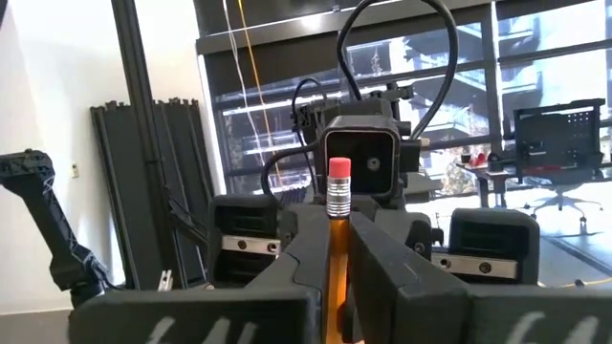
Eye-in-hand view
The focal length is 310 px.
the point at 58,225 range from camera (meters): 0.61
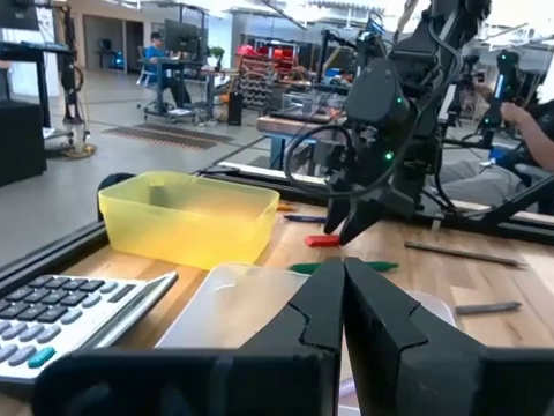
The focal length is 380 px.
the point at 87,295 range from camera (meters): 0.33
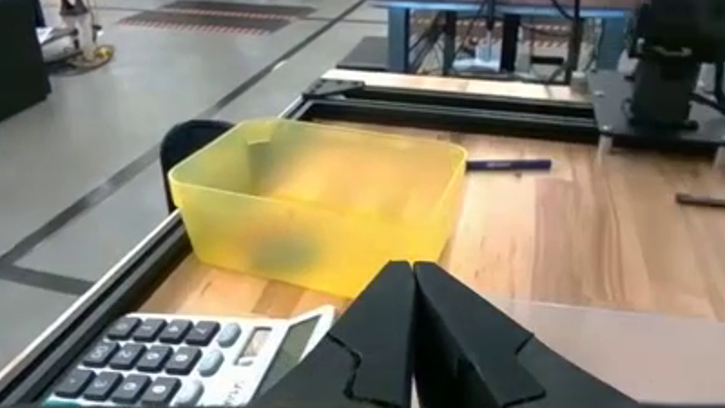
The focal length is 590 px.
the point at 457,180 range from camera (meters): 0.41
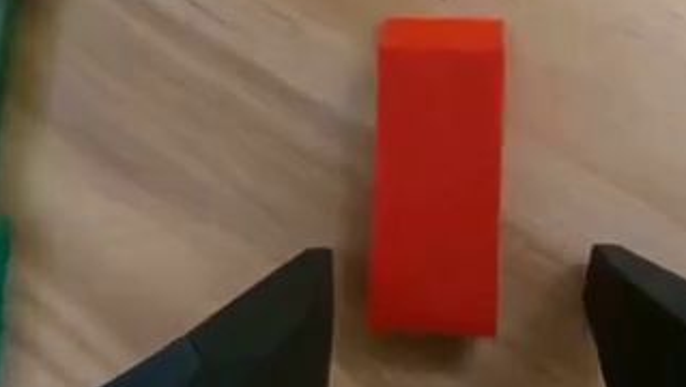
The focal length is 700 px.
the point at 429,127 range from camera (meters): 0.11
